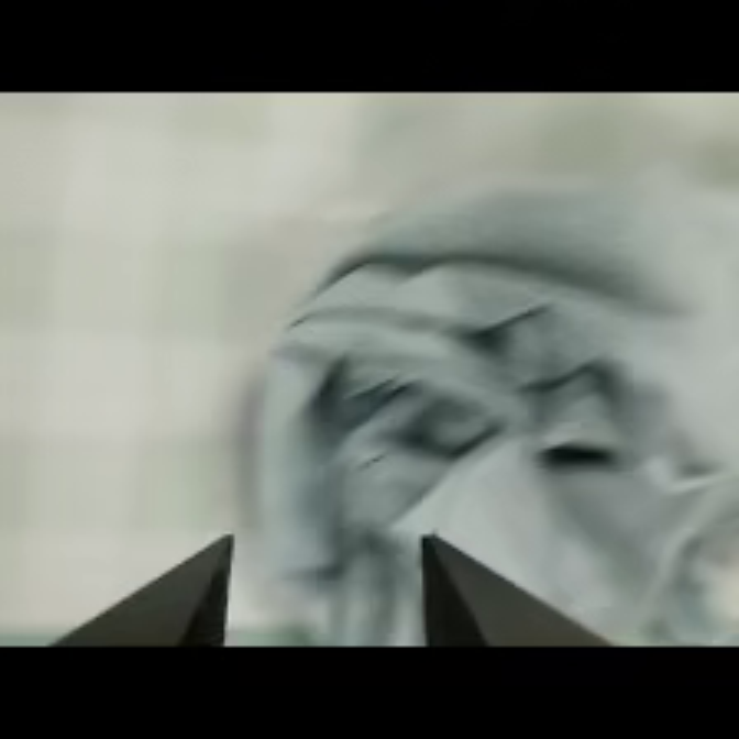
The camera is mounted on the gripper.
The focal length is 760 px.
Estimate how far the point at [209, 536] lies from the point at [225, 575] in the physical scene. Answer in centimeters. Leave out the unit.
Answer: 16.3
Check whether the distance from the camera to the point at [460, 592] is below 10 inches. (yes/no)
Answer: yes
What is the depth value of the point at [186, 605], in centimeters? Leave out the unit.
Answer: 15.1
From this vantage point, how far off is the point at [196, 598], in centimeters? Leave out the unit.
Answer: 15.6
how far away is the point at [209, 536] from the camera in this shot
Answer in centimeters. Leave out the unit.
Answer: 34.3
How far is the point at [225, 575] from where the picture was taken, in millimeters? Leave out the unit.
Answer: 183
